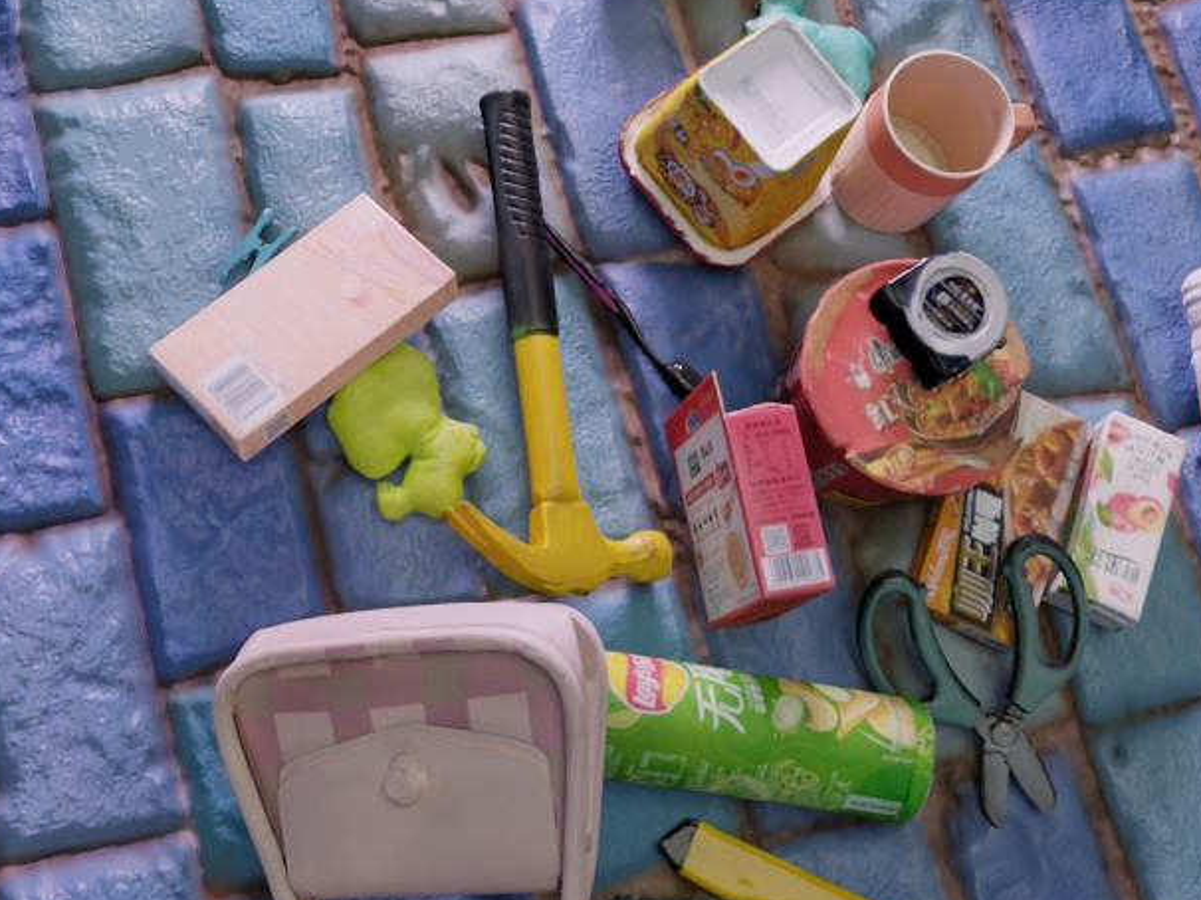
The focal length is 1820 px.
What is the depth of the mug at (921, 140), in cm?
112.6
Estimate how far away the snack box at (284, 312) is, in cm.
102.4
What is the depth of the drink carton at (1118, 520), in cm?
110.6
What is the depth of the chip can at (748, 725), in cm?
99.7
